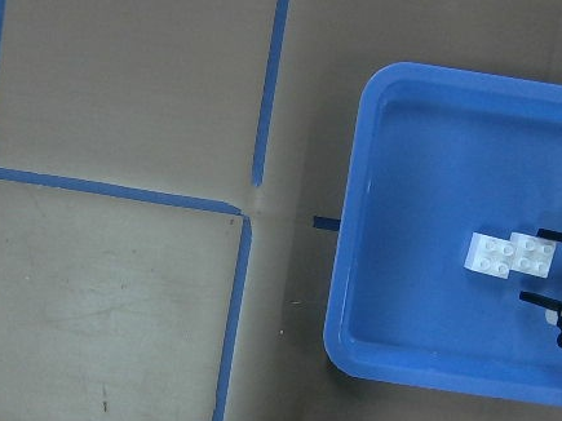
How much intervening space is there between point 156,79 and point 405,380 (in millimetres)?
334

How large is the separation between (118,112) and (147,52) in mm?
58

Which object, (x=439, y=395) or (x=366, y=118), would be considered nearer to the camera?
(x=366, y=118)

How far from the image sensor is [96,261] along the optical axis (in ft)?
1.718

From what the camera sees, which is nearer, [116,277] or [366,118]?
[366,118]

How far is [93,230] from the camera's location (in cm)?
52.2

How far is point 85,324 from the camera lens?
1.726 feet

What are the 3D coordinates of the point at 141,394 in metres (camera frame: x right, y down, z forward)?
(-0.126, 0.166, 0.531)

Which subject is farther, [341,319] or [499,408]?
[499,408]

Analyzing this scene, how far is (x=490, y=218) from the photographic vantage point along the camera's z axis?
531 mm

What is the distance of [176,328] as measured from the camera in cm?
52.9

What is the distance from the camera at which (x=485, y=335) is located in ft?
1.761

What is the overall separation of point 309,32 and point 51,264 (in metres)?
0.304

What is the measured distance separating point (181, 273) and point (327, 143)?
0.563 ft

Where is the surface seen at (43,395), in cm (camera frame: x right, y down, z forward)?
(-21.5, 16.8, 52.8)

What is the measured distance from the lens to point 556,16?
20.66 inches

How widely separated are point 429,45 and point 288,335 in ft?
0.920

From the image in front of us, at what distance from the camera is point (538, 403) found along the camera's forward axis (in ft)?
1.778

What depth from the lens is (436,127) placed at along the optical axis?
1.724 ft

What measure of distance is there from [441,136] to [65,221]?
13.28 inches

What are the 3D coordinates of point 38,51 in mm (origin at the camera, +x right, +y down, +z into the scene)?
(-210, -138, 512)
